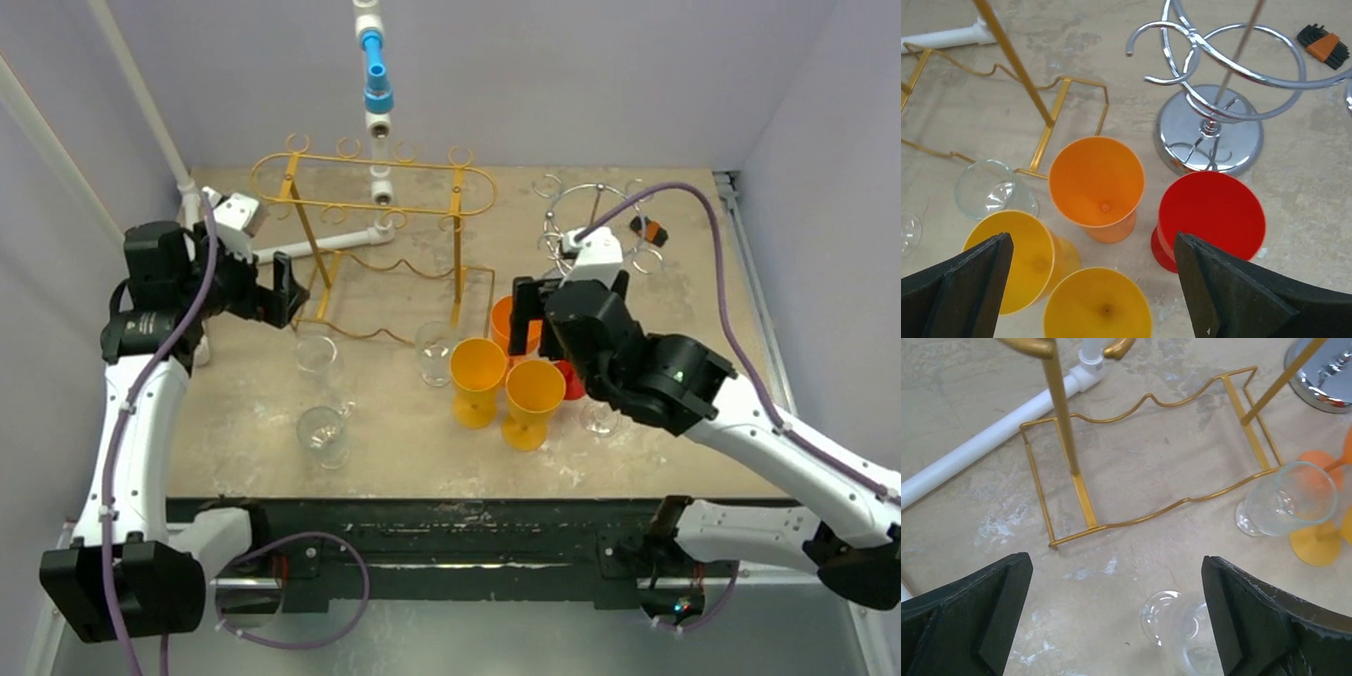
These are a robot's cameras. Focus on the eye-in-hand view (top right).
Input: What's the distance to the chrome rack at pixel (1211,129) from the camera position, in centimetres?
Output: The camera is 41.8 cm from the chrome rack at pixel (1211,129).
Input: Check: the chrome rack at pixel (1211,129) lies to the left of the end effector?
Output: No
